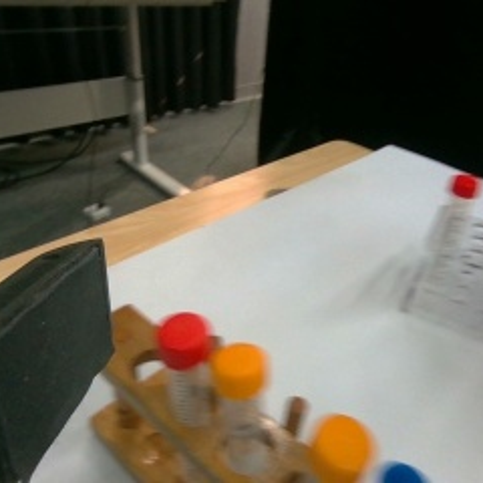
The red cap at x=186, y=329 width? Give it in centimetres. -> The red cap at x=186, y=329: about 1.9 cm.
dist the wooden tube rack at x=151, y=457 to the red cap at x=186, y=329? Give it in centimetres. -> About 12.0 cm, straight-line.
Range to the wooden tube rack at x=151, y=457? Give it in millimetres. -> 240 mm from the camera.
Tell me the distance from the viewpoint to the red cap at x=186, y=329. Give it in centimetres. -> Roughly 16.5 cm.
